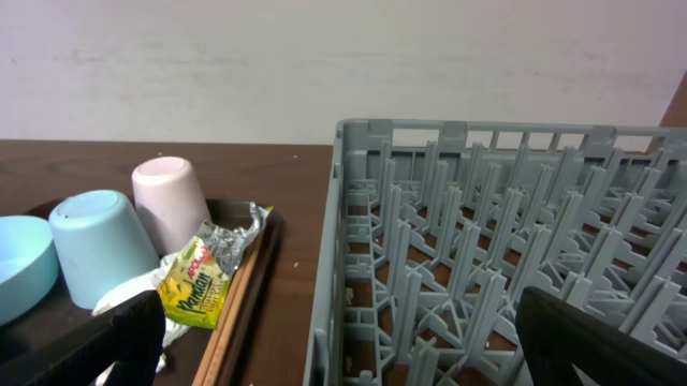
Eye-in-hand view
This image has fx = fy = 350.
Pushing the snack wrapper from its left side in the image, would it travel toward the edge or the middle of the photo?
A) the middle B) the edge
A)
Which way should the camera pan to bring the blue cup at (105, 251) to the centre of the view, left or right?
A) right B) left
B)
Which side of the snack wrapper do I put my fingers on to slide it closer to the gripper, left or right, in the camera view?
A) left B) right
A)
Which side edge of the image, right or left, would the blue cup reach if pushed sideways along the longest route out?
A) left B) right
B)
